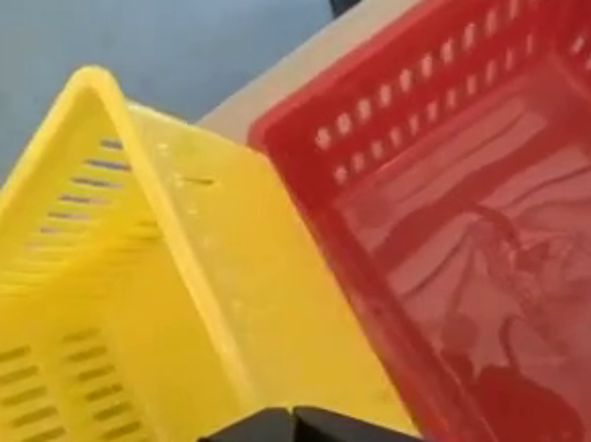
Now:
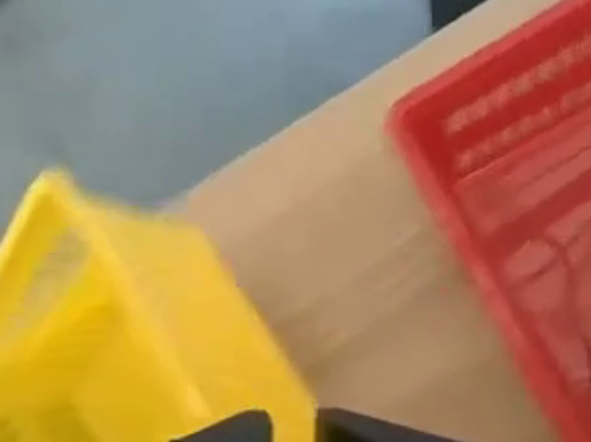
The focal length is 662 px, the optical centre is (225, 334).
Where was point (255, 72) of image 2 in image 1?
[165, 74]
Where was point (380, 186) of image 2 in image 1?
hidden
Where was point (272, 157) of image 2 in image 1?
hidden
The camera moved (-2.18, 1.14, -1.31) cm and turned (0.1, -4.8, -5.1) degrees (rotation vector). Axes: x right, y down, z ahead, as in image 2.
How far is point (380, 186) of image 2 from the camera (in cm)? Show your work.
Same point in image 1: hidden, so can't triangulate
Estimated depth ≈ 25.7 cm
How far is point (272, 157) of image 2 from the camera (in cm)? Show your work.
Same point in image 1: hidden, so can't triangulate
Estimated depth ≈ 27.2 cm
